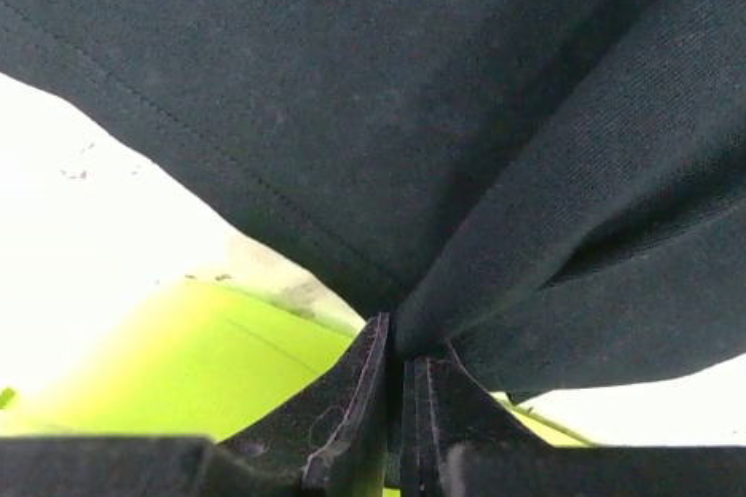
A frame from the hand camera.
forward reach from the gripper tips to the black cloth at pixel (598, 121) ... 2 centimetres
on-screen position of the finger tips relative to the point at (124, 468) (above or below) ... above
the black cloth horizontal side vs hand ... right
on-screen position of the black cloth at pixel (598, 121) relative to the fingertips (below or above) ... above
